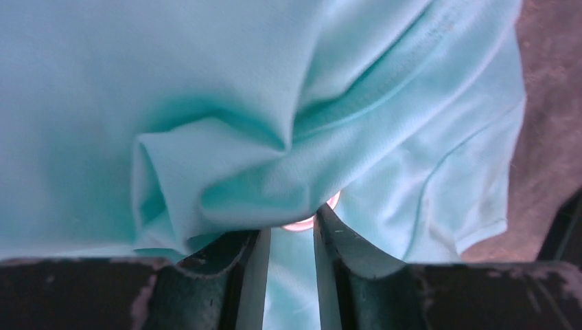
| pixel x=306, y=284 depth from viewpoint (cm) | 18 |
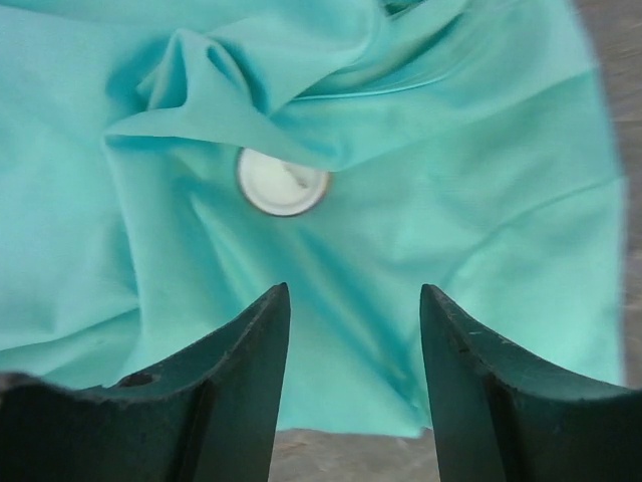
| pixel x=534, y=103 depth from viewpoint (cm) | 19 |
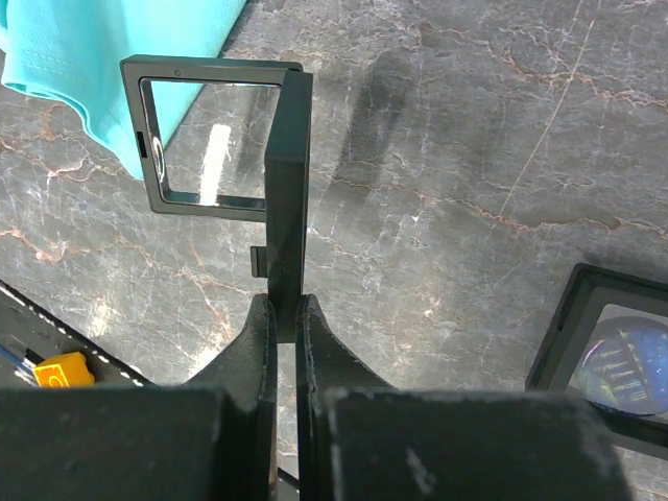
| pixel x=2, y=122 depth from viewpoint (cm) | 28 |
